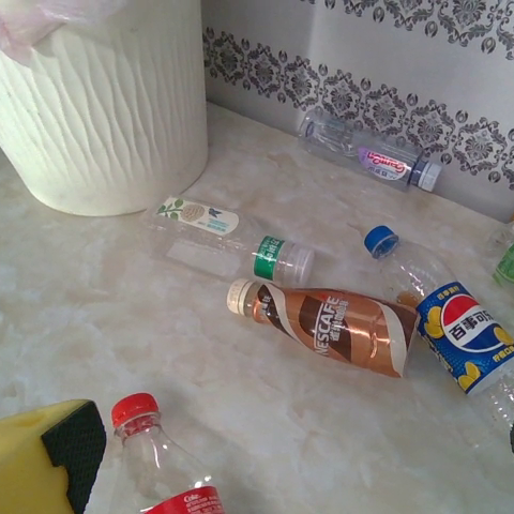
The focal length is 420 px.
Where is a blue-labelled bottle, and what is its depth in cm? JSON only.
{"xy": [486, 363], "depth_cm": 31.3}
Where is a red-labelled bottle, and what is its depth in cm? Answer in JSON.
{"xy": [161, 481], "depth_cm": 29.6}
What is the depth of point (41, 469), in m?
0.074
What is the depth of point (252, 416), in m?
0.331
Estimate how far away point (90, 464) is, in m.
0.089
